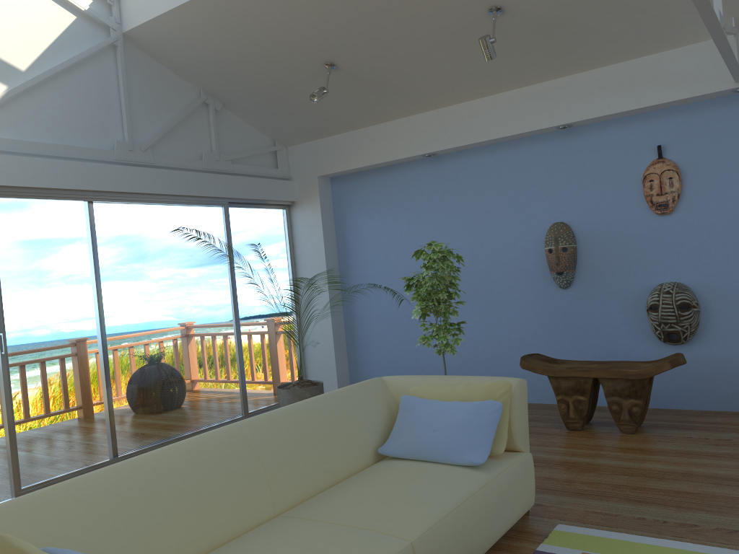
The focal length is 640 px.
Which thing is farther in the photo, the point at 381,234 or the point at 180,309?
the point at 381,234

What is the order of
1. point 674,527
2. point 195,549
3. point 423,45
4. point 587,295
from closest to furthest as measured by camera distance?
point 195,549, point 674,527, point 423,45, point 587,295

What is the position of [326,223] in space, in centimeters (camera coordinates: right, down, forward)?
(-42, -53, 631)

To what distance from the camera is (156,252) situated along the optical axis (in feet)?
16.7

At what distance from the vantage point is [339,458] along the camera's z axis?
282cm

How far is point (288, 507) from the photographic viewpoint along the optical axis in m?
2.53

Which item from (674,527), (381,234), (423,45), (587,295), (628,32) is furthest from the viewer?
(381,234)

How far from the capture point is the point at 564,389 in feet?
14.6

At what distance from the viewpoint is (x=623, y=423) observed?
4.22m

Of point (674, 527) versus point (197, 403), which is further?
point (197, 403)

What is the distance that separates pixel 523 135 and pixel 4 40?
150 inches

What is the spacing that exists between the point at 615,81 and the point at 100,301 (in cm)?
407

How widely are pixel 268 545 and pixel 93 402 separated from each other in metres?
2.94

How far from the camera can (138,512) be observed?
80.2 inches

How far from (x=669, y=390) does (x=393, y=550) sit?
3.45 metres

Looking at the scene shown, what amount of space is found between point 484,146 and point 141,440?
3642 mm

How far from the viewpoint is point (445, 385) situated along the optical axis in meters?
3.12

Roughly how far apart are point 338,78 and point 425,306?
2.08 metres

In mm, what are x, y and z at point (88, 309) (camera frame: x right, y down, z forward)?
(-2015, 230, 4588)

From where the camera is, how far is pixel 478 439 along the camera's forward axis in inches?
109

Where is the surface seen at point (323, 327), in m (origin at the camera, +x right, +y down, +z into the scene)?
(-0.45, 0.50, 6.32)

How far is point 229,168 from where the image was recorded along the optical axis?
5.78m

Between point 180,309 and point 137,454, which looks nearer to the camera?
point 137,454
